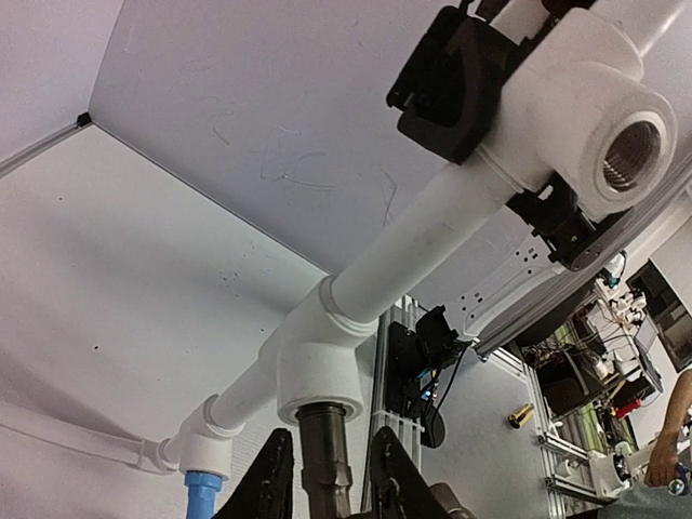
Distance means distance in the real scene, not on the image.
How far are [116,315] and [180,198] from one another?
274mm

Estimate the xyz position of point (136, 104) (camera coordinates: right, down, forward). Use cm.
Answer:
(-38.3, -28.5, 59.4)

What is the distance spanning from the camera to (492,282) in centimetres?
49.5

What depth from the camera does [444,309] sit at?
0.55m

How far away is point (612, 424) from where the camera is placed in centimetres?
313.7

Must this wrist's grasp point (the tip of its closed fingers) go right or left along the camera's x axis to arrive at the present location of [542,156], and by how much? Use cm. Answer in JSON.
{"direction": "right", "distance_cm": 6.1}

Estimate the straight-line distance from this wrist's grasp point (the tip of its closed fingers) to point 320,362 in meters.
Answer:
0.05

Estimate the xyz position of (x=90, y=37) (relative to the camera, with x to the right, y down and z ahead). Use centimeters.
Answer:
(-43.1, -37.8, 46.5)

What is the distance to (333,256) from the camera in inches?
29.03

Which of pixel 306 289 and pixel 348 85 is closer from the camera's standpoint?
pixel 348 85

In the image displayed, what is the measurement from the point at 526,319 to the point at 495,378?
17.1 centimetres

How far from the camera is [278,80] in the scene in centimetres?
55.6

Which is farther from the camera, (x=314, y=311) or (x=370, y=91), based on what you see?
(x=370, y=91)

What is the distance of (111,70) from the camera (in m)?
0.56

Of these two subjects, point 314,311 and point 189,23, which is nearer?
point 314,311

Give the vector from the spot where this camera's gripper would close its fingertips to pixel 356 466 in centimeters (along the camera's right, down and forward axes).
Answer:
(2.7, 25.0, 36.7)

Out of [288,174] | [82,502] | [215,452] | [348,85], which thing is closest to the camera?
[215,452]

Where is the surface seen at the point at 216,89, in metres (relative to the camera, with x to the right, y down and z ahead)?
(-0.208, -0.284, 0.572)

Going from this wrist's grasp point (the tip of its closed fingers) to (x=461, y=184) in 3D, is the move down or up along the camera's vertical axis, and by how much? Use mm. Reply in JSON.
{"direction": "up", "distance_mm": 75}

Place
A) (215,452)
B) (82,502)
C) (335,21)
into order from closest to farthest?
(215,452) → (82,502) → (335,21)

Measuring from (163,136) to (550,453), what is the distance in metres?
1.14

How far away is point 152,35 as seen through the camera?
1.696 feet

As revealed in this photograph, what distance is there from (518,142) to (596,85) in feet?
0.11

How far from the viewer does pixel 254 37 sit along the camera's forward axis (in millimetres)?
515

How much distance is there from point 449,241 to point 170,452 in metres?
0.31

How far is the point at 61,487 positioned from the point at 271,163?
1.912ft

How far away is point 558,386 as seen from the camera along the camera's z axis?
1786 mm
